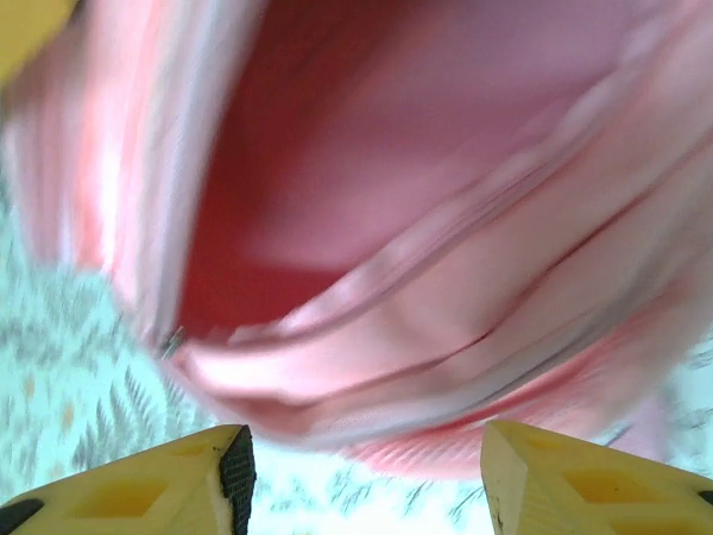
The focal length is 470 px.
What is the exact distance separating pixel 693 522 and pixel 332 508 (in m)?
0.224

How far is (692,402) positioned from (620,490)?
0.154 metres

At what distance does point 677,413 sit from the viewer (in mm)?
188

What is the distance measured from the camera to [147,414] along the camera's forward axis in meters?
0.321

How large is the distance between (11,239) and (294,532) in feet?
1.248

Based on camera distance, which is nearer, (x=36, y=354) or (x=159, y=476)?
(x=159, y=476)

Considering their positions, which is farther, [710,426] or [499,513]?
[710,426]

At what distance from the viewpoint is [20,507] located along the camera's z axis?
6.2 centimetres

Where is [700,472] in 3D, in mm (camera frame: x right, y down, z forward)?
(137, 82, 182)

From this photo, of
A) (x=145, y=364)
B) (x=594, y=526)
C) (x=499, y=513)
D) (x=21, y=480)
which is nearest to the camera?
(x=594, y=526)

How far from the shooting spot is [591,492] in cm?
7.2

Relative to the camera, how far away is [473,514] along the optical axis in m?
0.217

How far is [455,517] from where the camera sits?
0.221 metres

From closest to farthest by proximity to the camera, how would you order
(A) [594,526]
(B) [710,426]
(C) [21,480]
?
(A) [594,526] → (B) [710,426] → (C) [21,480]

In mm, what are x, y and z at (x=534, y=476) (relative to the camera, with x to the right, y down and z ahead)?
(26, 31, 68)

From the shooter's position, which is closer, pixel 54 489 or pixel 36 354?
pixel 54 489

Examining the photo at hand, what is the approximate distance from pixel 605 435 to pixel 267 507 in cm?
18.5

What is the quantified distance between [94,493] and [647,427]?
0.207m

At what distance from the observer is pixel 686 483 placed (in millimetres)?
64

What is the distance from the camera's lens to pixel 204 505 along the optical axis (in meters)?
0.069

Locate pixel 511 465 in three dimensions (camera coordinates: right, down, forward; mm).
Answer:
(26, 33, 76)

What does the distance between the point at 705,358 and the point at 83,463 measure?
39.4 cm

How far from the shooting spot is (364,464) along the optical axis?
0.802 ft
